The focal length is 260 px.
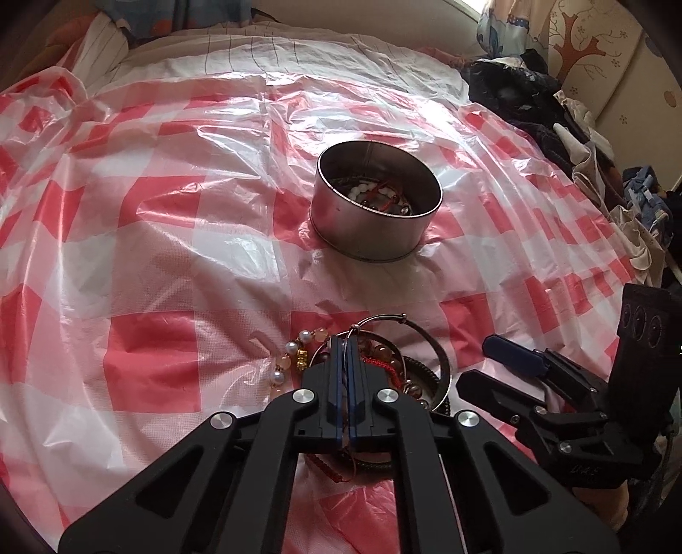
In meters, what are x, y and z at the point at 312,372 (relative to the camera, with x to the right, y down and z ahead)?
(-0.010, 0.036, 0.095)

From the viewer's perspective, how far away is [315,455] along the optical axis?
0.105m

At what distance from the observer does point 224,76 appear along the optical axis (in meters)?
0.273

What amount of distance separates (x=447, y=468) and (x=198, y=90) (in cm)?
44.0

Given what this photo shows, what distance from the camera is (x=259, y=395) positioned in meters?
0.116

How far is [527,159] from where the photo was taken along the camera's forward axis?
379 millimetres

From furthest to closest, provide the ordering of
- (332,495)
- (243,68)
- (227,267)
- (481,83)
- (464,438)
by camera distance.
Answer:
(481,83) > (243,68) > (227,267) > (332,495) > (464,438)

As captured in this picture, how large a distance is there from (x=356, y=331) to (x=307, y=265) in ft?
0.184

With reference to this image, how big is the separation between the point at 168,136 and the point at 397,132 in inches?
10.58

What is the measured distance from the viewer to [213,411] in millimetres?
102

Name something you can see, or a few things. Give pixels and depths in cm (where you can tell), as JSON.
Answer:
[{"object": "red-and-white checked plastic sheet", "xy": [171, 256], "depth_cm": 12.2}, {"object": "silver bangle", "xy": [426, 337]}, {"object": "round metal tin", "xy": [375, 213], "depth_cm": 15.7}]

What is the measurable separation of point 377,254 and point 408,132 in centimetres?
22.8

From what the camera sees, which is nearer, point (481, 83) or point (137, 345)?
point (137, 345)

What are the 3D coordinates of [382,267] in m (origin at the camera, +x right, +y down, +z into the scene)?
(0.032, -0.007, 0.192)

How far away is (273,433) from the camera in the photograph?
0.060 metres

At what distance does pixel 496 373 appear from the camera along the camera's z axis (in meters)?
0.162

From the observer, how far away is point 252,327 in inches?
4.97

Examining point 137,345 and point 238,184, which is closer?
point 137,345
